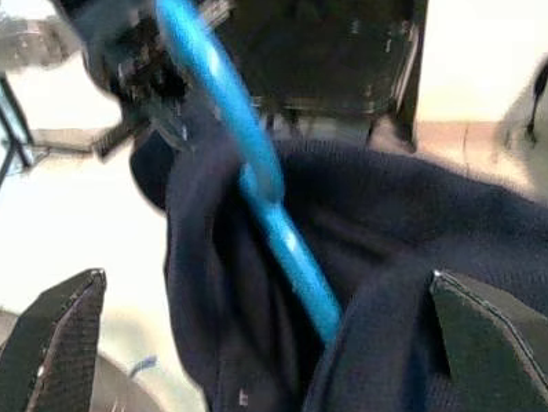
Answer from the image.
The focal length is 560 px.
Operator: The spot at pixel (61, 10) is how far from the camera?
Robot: 0.278 meters.
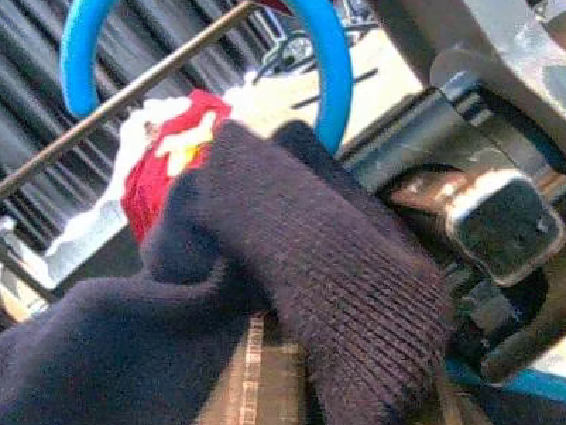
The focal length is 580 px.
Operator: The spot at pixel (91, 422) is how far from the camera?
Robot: 0.101 meters.
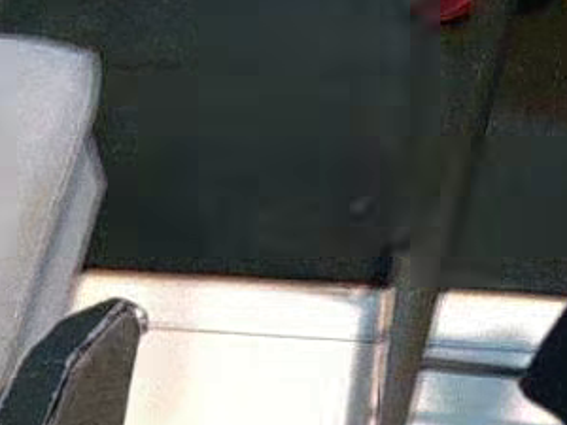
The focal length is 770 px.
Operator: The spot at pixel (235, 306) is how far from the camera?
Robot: 0.965 meters.
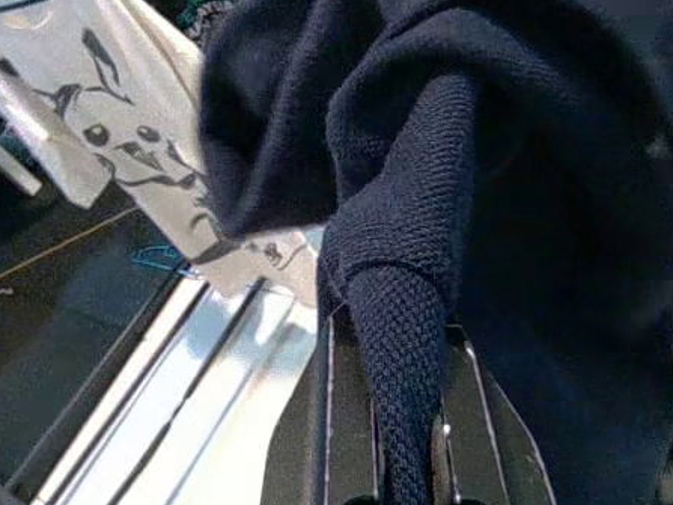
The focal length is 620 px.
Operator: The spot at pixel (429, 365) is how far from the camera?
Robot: 0.076 meters.
